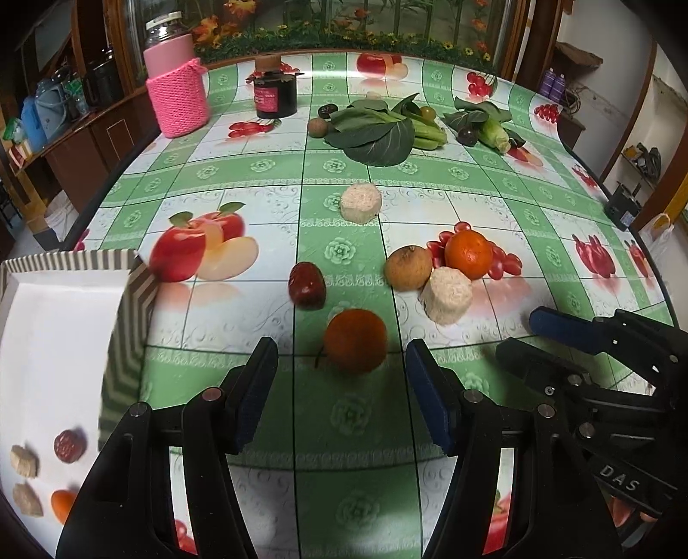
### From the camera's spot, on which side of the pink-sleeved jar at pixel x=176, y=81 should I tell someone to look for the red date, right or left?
right

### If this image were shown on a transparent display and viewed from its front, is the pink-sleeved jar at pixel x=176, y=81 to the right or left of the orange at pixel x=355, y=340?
left

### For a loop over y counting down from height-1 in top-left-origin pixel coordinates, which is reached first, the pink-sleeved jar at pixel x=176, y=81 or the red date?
the red date

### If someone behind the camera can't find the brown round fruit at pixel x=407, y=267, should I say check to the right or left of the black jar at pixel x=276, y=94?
right

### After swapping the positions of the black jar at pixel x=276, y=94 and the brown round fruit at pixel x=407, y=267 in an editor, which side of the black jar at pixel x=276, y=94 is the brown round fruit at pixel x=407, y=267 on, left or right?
left

